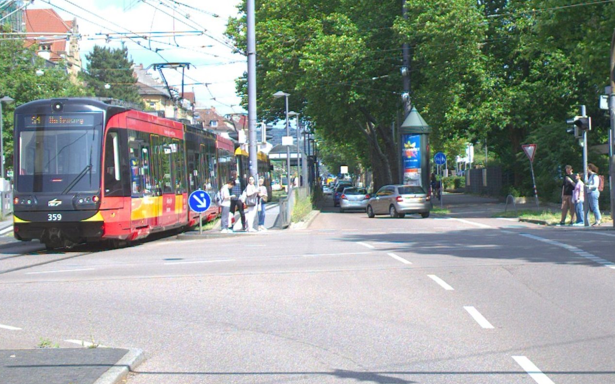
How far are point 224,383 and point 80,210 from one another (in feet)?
79.0

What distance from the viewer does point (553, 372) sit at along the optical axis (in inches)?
511

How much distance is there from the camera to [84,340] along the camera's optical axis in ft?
52.0

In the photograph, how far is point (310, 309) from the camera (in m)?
19.9

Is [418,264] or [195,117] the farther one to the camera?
[195,117]

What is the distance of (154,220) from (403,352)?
25.4 meters

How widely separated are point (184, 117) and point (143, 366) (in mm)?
39436

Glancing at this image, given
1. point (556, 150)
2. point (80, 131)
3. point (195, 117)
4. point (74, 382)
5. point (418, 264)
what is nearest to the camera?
point (74, 382)

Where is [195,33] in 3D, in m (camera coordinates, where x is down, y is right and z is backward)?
(-4.74, -3.37, -49.82)

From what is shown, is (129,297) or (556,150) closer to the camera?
(129,297)

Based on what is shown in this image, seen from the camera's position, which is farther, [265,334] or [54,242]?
[54,242]

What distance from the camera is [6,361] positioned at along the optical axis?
13157 millimetres

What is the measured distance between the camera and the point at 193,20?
1963 inches

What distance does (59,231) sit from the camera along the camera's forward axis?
35397 millimetres

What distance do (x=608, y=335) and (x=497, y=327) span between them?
1.34m

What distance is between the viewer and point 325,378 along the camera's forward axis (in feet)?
41.0

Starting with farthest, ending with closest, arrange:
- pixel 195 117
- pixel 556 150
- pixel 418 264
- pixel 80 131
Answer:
pixel 556 150 → pixel 195 117 → pixel 80 131 → pixel 418 264

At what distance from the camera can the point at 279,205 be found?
1993 inches

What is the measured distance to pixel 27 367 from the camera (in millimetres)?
12811

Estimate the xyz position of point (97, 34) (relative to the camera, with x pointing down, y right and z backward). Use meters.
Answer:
(-4.71, -6.29, -49.70)

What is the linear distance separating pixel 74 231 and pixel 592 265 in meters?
12.3

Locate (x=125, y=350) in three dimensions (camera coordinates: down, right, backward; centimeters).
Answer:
(133, -154, -1410)

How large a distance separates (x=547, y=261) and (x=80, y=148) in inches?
679
